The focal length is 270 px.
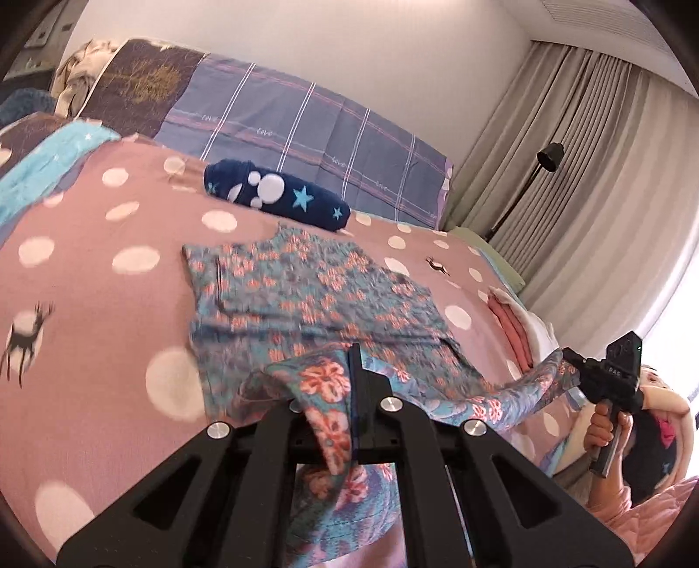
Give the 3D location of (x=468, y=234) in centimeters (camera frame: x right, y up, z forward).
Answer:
(69.0, 28.0, 139.8)

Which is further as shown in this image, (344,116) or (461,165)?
(461,165)

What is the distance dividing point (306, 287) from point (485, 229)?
57.48 inches

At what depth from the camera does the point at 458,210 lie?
1.66 m

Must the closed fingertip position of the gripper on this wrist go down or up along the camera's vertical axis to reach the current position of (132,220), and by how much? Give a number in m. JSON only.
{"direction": "up", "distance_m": 0.139}

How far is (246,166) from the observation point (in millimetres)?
518

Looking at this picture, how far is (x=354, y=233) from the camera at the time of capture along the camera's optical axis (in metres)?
0.93

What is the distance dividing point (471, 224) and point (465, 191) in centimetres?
25.7

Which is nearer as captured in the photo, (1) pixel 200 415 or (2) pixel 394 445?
(2) pixel 394 445

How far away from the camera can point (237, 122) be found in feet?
2.88

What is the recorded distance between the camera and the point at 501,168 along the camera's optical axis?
1364 mm

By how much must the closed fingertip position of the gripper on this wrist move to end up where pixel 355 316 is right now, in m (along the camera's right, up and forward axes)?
(0.012, -0.012, 0.266)

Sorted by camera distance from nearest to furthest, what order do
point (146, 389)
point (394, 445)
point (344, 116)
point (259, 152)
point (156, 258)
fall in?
point (394, 445) < point (146, 389) < point (156, 258) < point (259, 152) < point (344, 116)

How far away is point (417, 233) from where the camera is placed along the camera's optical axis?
1.09 metres

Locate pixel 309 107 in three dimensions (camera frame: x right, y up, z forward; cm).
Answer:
(-16.7, 78.6, 100.4)

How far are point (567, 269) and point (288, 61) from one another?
5.623 feet

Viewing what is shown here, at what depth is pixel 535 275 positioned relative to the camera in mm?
1163

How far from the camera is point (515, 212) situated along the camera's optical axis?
1.28m

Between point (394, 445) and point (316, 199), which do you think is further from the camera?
point (316, 199)

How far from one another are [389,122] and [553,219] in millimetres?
996

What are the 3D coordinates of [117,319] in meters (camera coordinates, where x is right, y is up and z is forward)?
(-0.228, -0.035, 0.193)

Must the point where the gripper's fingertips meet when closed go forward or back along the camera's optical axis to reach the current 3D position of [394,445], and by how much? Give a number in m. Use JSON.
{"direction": "back", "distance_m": 0.070}

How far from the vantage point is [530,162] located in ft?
3.96

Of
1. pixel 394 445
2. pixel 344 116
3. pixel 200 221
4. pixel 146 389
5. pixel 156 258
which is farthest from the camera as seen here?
pixel 344 116

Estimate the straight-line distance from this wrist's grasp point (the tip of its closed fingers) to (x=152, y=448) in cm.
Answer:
17.2

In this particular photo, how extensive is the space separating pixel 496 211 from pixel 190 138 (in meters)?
1.64

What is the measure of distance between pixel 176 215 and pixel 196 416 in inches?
13.87
